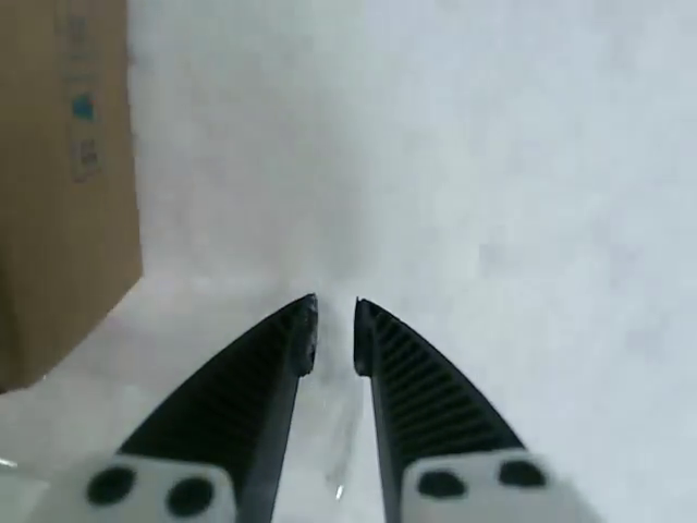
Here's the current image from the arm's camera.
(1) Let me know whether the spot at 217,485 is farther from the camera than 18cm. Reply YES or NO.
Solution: NO
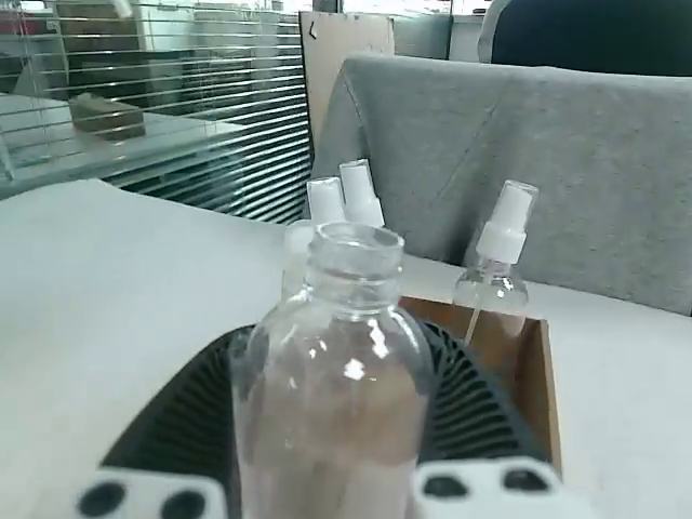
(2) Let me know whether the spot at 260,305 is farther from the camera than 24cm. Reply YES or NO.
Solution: YES
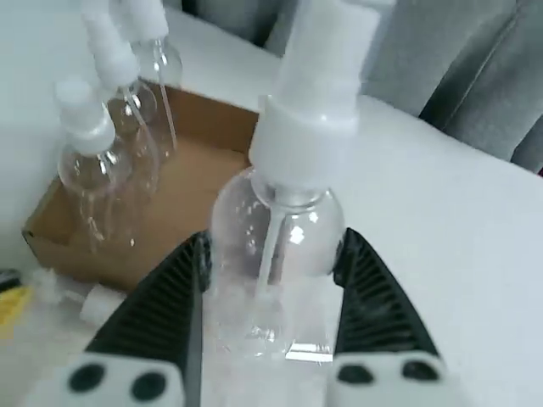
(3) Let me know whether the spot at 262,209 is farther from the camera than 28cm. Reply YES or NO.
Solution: NO
